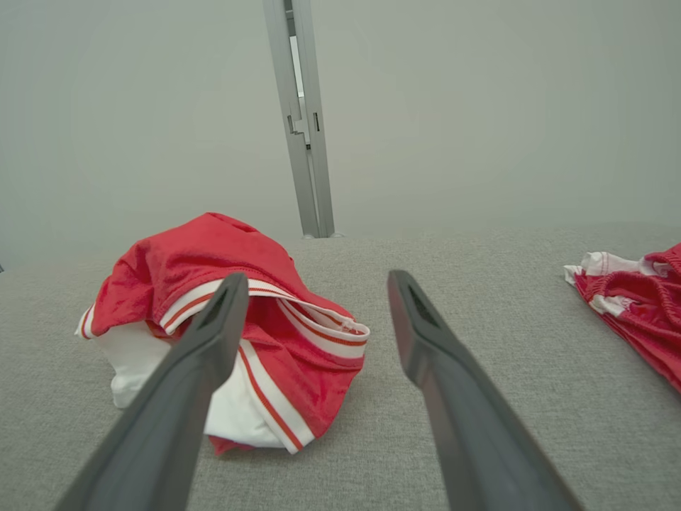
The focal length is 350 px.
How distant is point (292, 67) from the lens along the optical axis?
2.140ft

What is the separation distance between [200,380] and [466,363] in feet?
0.19

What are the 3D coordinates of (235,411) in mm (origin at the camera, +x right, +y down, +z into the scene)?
(-61, 91, 198)

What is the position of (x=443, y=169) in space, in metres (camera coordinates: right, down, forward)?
(0.203, -0.171, 0.716)

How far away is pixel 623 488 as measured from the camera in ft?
0.61

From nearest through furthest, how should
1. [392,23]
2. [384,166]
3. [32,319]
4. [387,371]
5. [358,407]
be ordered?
1. [358,407]
2. [387,371]
3. [32,319]
4. [392,23]
5. [384,166]

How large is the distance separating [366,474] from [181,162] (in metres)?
0.74

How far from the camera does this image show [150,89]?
680mm

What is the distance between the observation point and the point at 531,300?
32.0 cm

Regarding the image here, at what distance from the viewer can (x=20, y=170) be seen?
0.79m

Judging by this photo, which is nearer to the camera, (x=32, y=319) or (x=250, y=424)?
(x=250, y=424)

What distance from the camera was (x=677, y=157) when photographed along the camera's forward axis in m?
0.67

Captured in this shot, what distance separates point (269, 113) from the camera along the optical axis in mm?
690

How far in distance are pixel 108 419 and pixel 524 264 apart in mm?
397

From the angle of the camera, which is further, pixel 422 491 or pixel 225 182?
pixel 225 182

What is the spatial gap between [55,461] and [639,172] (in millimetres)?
933

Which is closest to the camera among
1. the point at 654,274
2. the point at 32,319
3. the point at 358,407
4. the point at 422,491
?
the point at 422,491

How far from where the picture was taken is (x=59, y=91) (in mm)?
692

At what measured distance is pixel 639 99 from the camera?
24.84 inches

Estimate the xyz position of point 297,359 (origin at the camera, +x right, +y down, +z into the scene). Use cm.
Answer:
(-2.6, 6.4, 21.5)

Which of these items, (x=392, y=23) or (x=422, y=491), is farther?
(x=392, y=23)

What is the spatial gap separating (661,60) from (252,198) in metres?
0.77

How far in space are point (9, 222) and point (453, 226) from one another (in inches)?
45.53
